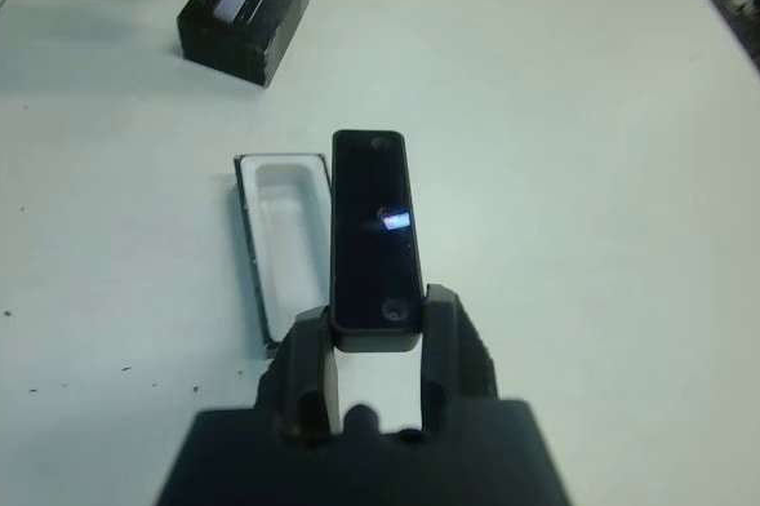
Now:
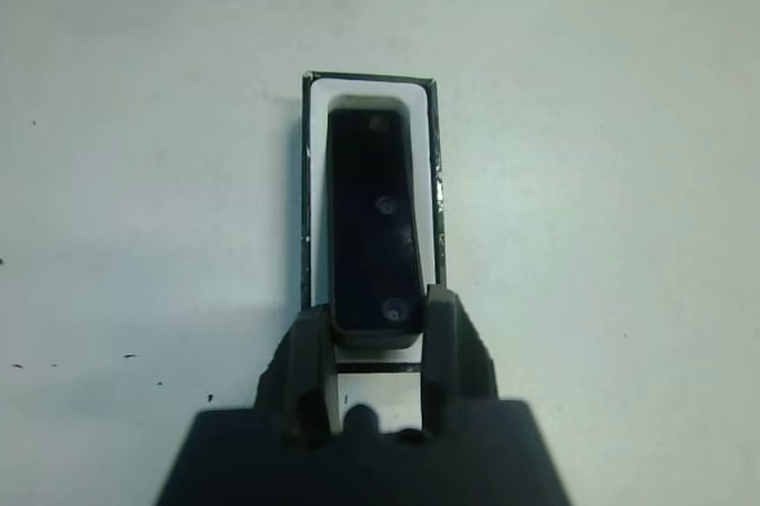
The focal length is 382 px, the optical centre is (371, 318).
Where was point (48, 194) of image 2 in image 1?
[41, 260]
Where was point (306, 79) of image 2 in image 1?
[236, 160]
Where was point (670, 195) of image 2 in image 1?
[497, 211]
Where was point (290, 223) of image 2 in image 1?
[237, 260]
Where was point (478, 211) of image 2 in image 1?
hidden
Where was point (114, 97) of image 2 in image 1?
[86, 186]
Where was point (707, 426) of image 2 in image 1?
[553, 358]
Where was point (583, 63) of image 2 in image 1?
[425, 134]
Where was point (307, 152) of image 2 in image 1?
[245, 206]
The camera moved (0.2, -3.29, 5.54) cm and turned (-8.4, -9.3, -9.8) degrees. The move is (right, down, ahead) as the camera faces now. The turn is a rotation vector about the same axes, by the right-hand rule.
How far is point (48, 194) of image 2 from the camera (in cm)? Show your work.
Match in image 1: (41, 260)
Lens distortion: small
With the camera's turn undone = (41, 260) rotated by (8.4, 9.3, 9.8) degrees = (143, 164)
Shift in x = 143 - 48 = 95 px
Pixels from centre = 143 - 371 = -228 px
Depth = (focal length * move right - pixels from centre * move ahead) / shift = (382 * 0.2 - (-228) * 5.54) / 95 = (76.4 - (-1263.12)) / 95 = 1339.52 / 95 = 14.1 cm
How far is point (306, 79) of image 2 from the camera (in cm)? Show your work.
Match in image 1: (236, 160)
Lens distortion: small
With the camera's turn undone = (236, 160) rotated by (8.4, 9.3, 9.8) degrees = (329, 81)
Shift in x = 329 - 306 = 23 px
Pixels from centre = 329 - 371 = -42 px
Depth = (focal length * move right - pixels from centre * move ahead) / shift = (382 * 0.2 - (-42) * 5.54) / 23 = (76.4 - (-232.68)) / 23 = 309.08 / 23 = 13.4 cm
